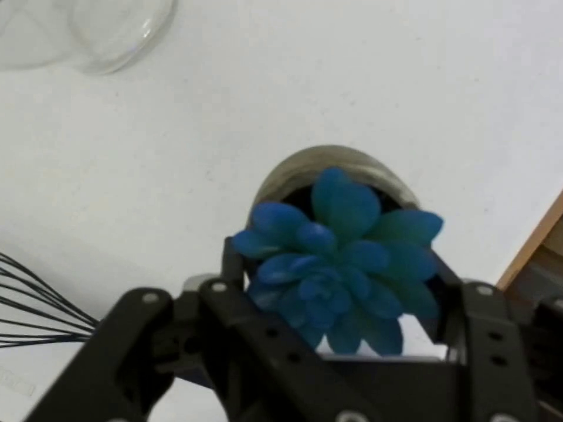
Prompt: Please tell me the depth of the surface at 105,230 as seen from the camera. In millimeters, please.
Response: Around 283 mm

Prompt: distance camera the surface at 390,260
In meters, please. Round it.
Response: Around 0.13 m

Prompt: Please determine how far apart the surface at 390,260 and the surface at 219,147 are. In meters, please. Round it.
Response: Around 0.16 m

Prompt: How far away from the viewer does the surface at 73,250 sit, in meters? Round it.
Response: Around 0.29 m

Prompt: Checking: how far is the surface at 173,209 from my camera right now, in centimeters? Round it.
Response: Around 27 cm

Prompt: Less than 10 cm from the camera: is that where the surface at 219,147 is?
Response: No

